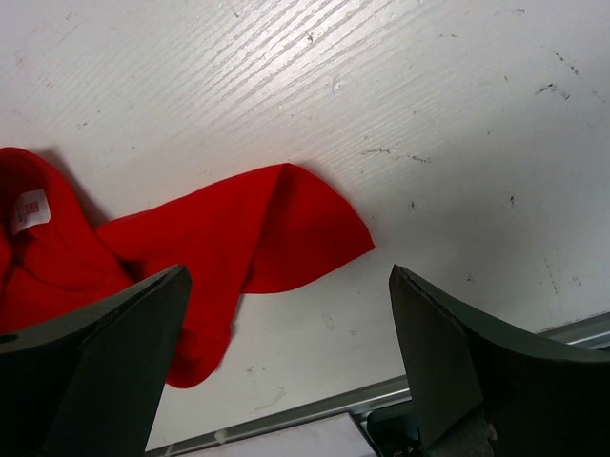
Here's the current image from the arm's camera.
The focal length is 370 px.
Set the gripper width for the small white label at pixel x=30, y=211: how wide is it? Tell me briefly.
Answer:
About 24mm, judging by the image.
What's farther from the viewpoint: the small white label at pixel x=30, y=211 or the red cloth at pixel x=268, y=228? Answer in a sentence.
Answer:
The small white label is more distant.
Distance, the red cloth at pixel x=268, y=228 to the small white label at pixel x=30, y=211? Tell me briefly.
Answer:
Approximately 173mm.
